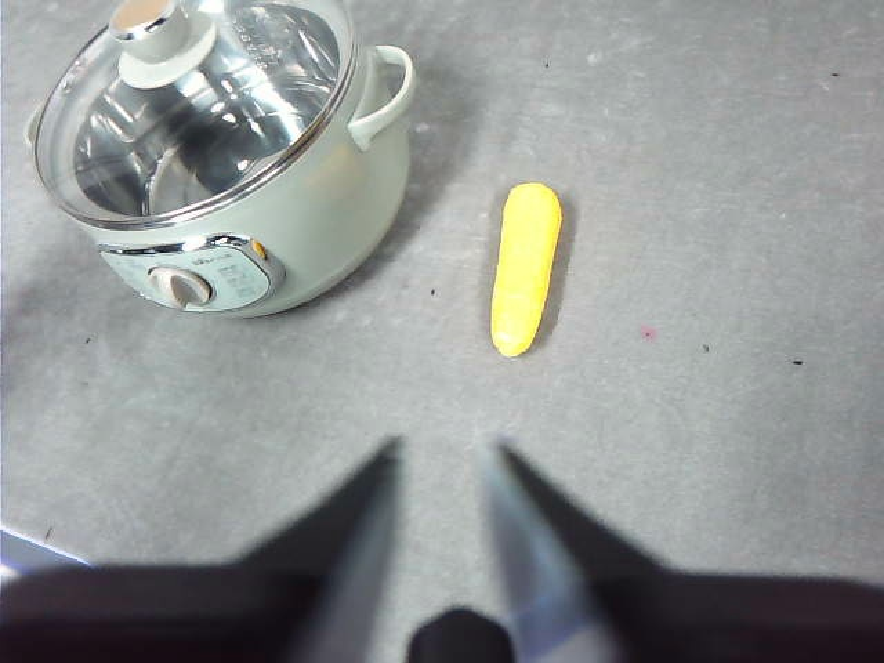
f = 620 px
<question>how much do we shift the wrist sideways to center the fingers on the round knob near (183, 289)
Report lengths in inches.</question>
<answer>6.9 to the left</answer>
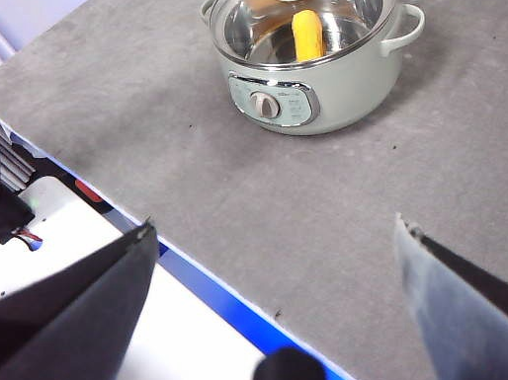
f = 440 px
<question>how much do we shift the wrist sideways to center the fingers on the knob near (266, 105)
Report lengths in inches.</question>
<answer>0.8 to the left</answer>
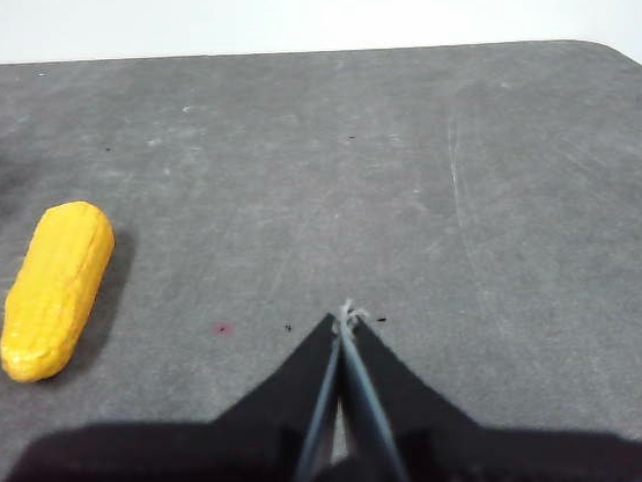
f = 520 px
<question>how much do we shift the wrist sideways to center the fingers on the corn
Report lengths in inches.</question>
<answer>5.9 to the left</answer>
